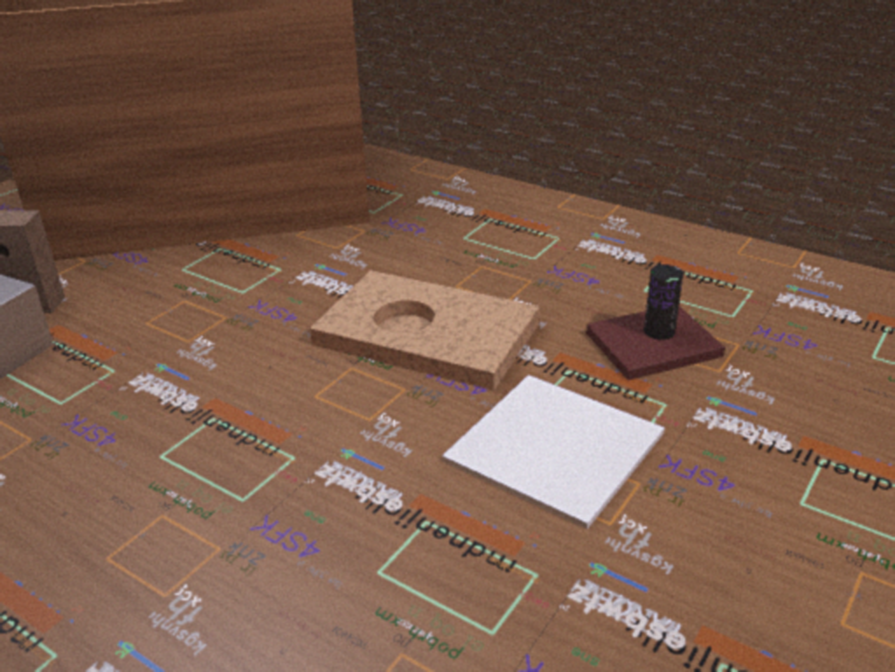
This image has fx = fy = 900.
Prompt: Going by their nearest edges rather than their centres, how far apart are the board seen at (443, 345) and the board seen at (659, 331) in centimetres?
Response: 3.3

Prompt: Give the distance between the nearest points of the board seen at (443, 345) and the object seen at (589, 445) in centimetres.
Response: 1.3

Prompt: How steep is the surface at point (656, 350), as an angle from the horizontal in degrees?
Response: 0

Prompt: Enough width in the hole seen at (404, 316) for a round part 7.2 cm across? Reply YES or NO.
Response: NO

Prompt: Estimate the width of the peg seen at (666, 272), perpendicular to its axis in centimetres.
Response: 2.1

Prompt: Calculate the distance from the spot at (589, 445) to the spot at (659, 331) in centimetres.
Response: 11.3

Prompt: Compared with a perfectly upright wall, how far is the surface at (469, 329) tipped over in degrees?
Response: 90

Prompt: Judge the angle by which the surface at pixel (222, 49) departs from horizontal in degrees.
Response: 90

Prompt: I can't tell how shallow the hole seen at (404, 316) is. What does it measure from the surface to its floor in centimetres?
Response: 1.2

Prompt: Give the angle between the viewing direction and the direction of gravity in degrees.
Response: 56

